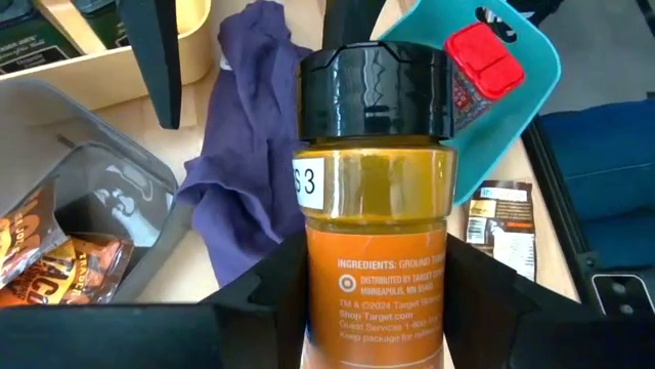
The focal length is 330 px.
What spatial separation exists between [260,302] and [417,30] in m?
0.35

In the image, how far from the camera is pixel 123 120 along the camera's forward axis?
0.30 m

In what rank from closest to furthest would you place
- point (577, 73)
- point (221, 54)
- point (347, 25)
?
point (347, 25), point (221, 54), point (577, 73)

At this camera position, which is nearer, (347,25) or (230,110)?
(347,25)

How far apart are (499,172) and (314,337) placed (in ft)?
1.05

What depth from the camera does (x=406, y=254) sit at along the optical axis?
0.255ft

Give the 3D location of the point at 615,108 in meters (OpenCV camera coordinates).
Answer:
(0.534, -0.149, 0.614)

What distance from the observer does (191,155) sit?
0.30m

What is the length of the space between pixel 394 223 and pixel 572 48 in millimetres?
1817

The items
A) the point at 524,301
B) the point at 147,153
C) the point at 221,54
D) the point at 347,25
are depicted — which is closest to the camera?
the point at 524,301

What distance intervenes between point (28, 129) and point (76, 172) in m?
0.04

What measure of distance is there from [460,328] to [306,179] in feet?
0.17

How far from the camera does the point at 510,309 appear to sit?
60mm

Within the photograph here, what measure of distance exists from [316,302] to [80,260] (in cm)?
21.5

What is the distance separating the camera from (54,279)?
0.22 meters

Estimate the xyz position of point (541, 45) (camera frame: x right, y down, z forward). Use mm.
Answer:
(189, -127, 294)

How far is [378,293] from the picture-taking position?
7.8 centimetres

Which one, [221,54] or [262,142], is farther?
[221,54]

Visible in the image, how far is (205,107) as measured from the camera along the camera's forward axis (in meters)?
0.32

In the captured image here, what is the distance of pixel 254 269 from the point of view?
7.6 cm

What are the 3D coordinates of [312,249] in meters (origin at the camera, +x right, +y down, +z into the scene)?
(-0.005, 0.016, 0.086)

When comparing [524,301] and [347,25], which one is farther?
[347,25]

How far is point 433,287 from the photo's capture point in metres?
0.08
